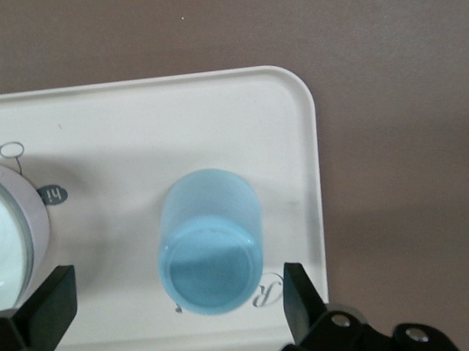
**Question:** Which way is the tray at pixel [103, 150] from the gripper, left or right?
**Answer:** left

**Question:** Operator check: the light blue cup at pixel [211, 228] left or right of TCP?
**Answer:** right

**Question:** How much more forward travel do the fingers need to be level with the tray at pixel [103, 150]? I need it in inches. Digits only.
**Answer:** 4.0

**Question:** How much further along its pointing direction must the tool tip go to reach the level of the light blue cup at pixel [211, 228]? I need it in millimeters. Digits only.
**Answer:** 21

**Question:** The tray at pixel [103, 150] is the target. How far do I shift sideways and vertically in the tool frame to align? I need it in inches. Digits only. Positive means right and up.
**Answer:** [-2.5, 1.8]

